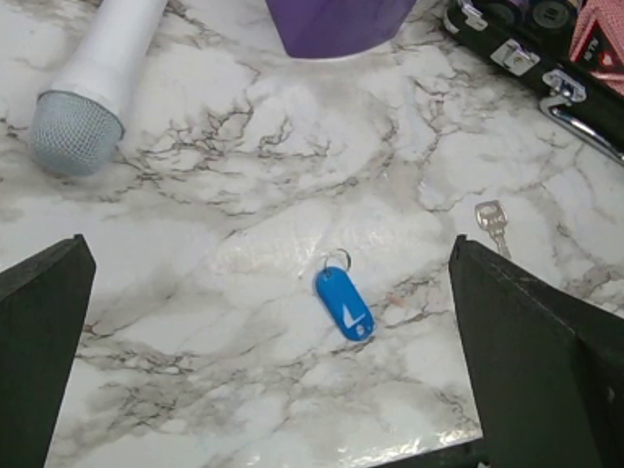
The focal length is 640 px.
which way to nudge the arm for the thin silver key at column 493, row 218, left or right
right

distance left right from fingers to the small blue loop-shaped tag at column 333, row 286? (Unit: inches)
1.1 inches right

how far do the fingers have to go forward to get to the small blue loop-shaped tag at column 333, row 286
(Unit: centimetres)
11.6 centimetres

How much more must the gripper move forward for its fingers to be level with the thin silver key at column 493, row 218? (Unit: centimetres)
18.5 centimetres

